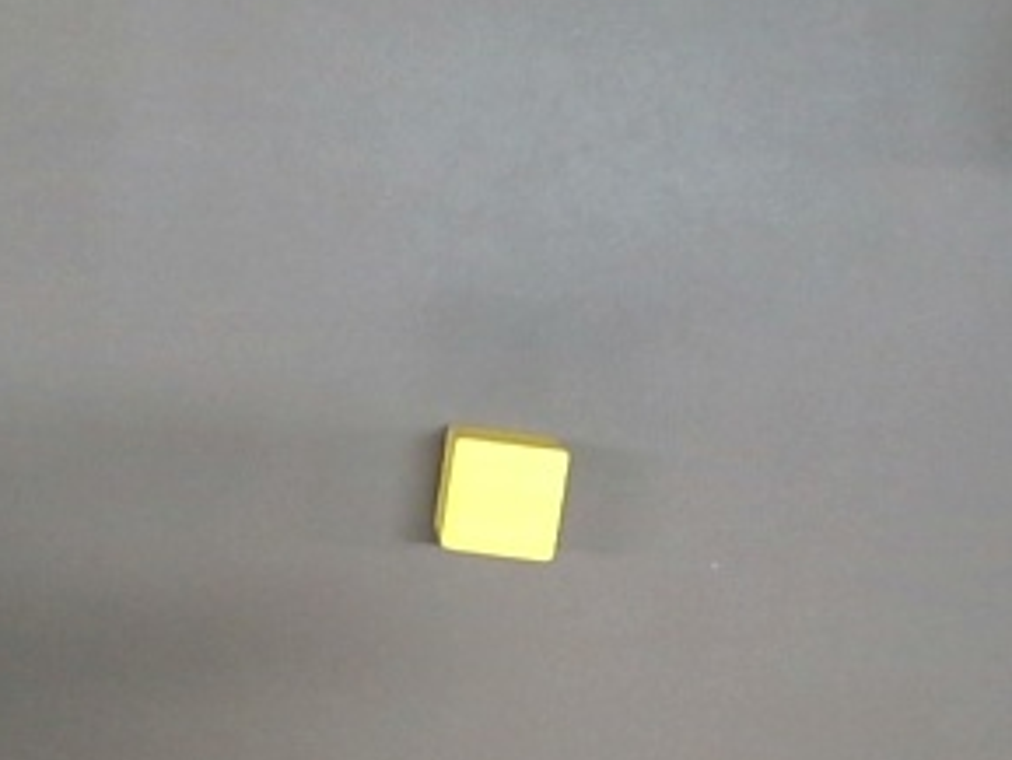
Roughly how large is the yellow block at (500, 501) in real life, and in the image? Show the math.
True size ≈ 5.5 cm
Opposite edges: (493, 556), (510, 431)
Size in the image = sqrt((510 - 493)^2 + (556 - 431)^2) = 126 px
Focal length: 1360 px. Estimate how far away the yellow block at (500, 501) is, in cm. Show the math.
Distance = focal length * true size / size in the image = 1360 * 5.5 / 126 = 59.4 cm
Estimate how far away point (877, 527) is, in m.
0.644
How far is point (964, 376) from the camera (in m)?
0.634
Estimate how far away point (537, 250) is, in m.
0.614
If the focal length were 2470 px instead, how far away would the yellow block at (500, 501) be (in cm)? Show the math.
Distance = focal length * true size / size in the image = 2470 * 5.5 / 126 = 107.8 cm
